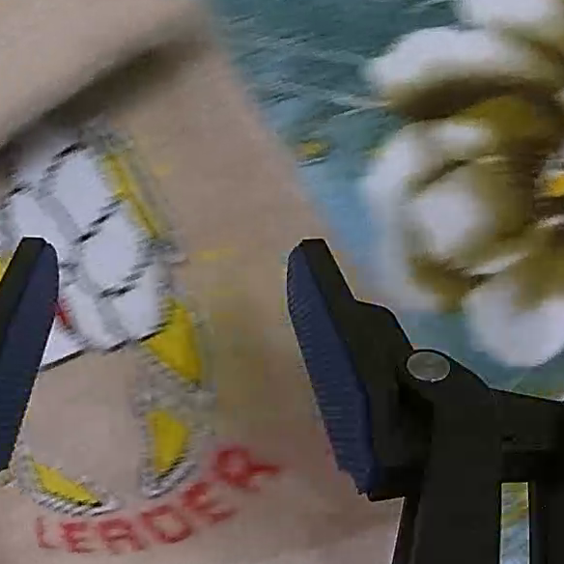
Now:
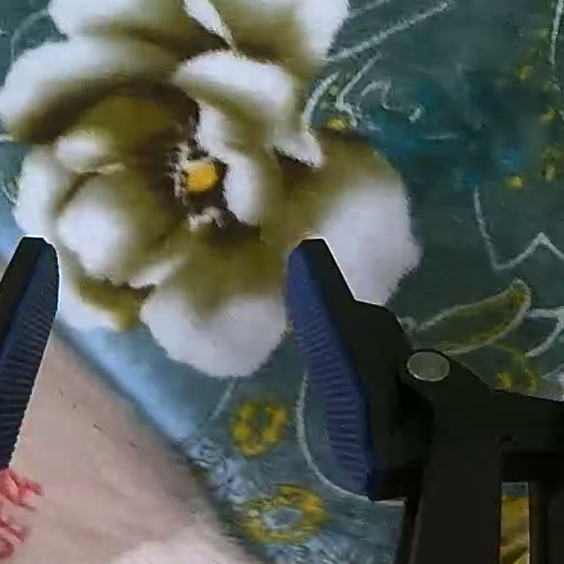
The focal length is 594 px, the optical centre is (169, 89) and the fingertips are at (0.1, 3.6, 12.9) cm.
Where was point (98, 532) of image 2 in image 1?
[333, 515]
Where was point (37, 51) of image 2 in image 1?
[435, 31]
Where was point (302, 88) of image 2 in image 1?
out of view
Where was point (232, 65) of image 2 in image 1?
out of view
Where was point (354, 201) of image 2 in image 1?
out of view
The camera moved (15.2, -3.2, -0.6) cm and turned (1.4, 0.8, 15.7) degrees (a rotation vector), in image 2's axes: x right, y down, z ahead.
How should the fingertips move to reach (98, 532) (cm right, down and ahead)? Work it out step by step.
In image 1: (333, 515)
Lens distortion: too large to triangulate
Estimated depth ≈ 20.2 cm
Right of the camera ≈ -3.0 cm
Down from the camera ≈ 19.0 cm
From the fingertips = (right, down, depth) - fingertips = (-3.0, 19.0, 20.2) - (0.1, 3.6, 12.9) = (-3.1, 15.4, 7.3) cm
Is that point where the fingertips would close? no
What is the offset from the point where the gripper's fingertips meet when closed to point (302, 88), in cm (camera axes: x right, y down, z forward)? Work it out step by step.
In image 1: out of view, so can't triangulate
Estimated depth ≈ 19.5 cm
Right of the camera = (x - centre x) · depth / focal length = (302 - 169) · 19.5 / 594 = 4.4 cm
Down from the camera = (y - centre y) · depth / focal length = (88 - 89) · 19.5 / 594 = 0.0 cm
From the fingertips = (right, down, depth) - fingertips = (4.4, 0.0, 19.5) - (0.1, 3.6, 12.9) = (4.3, -3.6, 6.6) cm
Is that point where the fingertips would close? no
